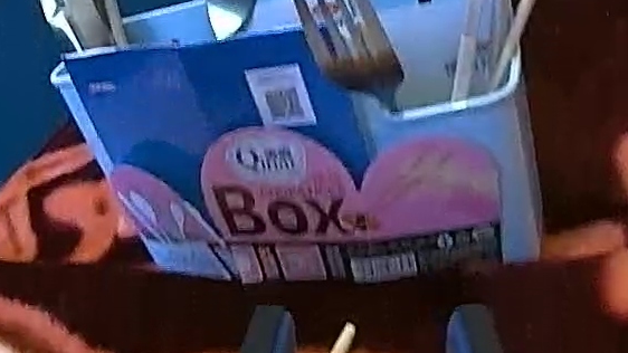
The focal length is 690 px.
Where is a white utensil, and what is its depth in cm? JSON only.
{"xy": [504, 65], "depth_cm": 24.9}
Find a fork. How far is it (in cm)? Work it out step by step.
Pixel: (342, 29)
Edges: (315, 58), (381, 25)
Span in pixels = √((381 − 315)² + (58 − 25)²) = 74 px
Actual span ≈ 2.3 cm
Distance = focal length × actual span ÷ span in pixels = 690 × 2.3 ÷ 74 = 21.4 cm
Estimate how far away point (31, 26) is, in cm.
76.8
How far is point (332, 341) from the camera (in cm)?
25.0
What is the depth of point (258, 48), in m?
0.226
